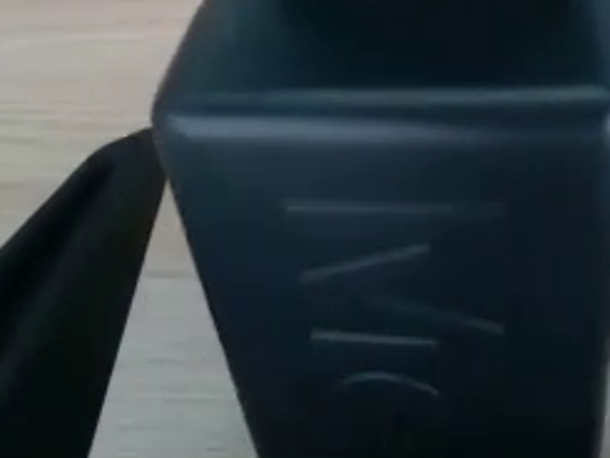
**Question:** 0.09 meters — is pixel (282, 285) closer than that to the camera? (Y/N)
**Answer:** Y.

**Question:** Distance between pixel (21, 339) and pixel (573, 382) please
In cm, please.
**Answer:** 5.3 centimeters.

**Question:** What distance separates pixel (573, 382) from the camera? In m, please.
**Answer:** 0.065 meters.

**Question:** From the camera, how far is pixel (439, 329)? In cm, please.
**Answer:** 6.4 centimeters.

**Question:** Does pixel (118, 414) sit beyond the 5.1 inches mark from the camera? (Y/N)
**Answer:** Y.

